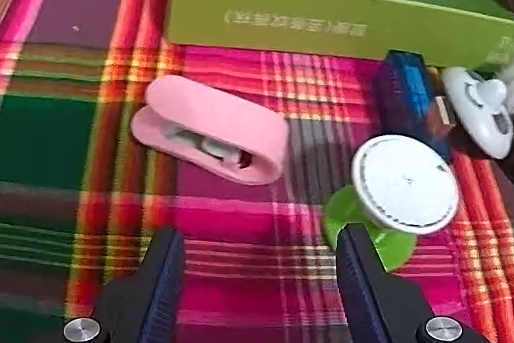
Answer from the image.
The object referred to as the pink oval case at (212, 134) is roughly 5 cm long.
